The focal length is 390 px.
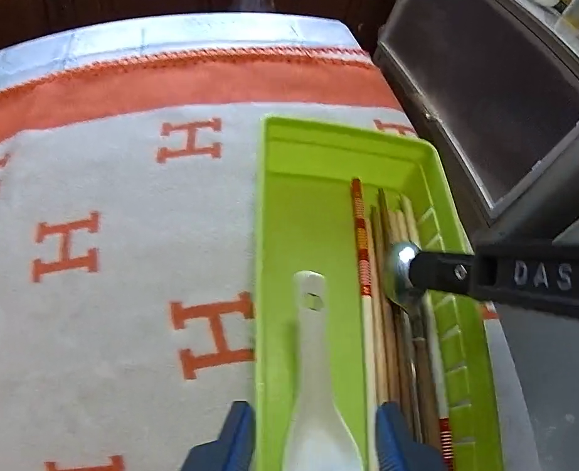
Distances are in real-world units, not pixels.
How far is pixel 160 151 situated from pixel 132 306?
0.389 ft

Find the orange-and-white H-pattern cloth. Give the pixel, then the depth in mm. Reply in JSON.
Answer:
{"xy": [111, 292], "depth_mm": 203}

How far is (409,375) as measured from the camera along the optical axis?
0.635 feet

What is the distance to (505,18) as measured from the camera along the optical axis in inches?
20.13

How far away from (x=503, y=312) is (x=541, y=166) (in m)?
0.285

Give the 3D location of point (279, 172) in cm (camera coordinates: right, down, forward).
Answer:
(-0.7, -4.4, 26.4)

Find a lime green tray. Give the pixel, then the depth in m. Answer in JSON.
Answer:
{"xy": [273, 279], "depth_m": 0.222}

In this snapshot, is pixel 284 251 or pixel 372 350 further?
pixel 284 251

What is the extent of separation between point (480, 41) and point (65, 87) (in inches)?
25.61

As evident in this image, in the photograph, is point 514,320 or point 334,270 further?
point 514,320

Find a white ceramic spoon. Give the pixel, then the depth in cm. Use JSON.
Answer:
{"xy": [320, 444], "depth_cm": 16.6}

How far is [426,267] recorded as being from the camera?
17.1cm

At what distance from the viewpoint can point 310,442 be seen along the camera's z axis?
0.166 m

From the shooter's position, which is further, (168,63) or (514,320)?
(514,320)

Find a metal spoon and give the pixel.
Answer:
[401, 277]

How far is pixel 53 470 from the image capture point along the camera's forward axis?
0.469 ft

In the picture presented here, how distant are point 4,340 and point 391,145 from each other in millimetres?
272

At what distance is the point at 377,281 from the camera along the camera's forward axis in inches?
8.89

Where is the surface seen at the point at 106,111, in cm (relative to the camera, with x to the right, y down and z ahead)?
(-14.9, -10.8, 28.3)

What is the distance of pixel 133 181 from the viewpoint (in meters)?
0.248

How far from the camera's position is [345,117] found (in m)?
0.319
